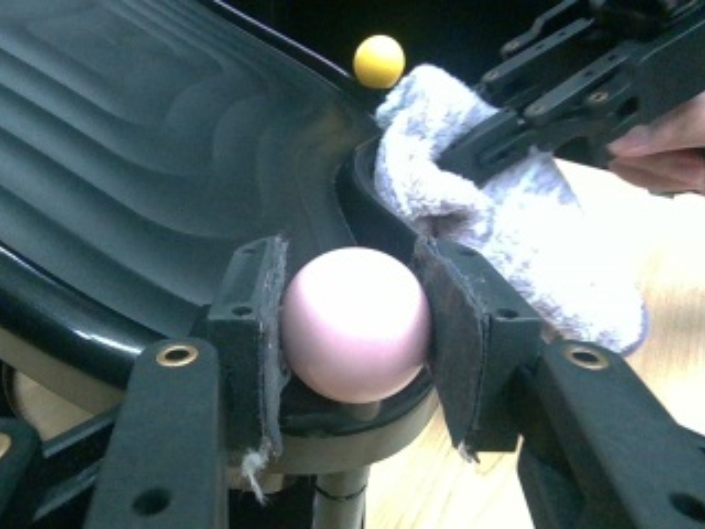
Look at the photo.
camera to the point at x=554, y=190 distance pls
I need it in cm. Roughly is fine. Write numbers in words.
twenty-one centimetres
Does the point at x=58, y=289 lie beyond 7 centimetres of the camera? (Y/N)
Y
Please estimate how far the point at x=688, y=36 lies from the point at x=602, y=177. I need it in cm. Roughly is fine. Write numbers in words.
thirty-eight centimetres
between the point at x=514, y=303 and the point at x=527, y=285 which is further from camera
the point at x=527, y=285
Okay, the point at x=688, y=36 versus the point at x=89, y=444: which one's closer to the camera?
the point at x=89, y=444
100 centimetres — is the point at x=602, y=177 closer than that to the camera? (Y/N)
Y
